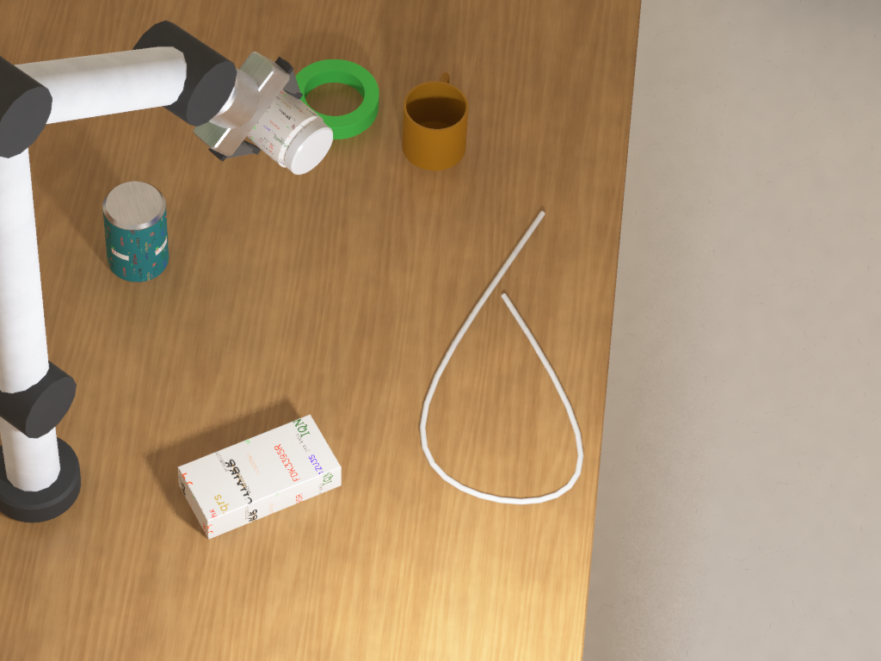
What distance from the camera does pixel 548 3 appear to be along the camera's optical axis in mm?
3950

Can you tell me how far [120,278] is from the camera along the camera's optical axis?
3.658 meters

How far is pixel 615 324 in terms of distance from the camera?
15.337ft

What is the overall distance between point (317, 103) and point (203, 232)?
248mm

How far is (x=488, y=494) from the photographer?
349.3 centimetres

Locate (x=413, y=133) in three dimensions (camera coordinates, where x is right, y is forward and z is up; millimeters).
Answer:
(-33, 3738, 241)

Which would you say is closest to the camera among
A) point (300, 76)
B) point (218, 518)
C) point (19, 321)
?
point (19, 321)

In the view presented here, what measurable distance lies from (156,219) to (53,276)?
0.547 feet

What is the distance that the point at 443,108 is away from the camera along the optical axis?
3.799m

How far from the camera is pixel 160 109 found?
3822mm

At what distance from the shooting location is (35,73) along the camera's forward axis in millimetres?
2976

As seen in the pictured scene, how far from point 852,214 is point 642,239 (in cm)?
33.9

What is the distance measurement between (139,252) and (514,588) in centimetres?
60.8

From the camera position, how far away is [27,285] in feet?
10.324

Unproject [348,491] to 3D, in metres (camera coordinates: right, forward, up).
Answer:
(-0.106, 3.496, -0.185)

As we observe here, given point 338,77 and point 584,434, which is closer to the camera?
point 584,434

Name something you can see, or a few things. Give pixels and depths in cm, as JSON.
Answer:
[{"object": "box", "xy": [259, 476], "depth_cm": 345.7}, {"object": "mug", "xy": [434, 125], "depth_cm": 381.7}]

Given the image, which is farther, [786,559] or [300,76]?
[786,559]
